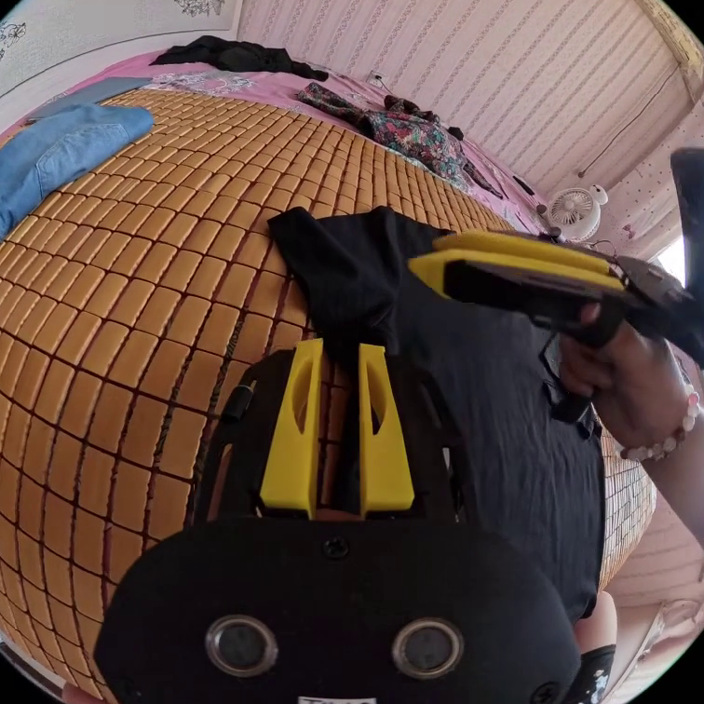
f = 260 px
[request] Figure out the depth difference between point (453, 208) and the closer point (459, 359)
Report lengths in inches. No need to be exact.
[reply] roughly 8 inches
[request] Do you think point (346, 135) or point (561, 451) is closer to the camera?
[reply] point (561, 451)
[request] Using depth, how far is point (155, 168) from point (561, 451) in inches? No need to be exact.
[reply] roughly 24 inches
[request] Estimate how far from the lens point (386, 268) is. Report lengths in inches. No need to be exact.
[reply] roughly 10 inches
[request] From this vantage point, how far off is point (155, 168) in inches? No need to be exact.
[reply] roughly 8 inches
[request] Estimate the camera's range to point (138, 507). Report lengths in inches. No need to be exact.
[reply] roughly 4 inches
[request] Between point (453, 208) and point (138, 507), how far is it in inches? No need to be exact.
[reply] roughly 24 inches
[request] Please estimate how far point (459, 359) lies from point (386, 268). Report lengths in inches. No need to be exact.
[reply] roughly 5 inches
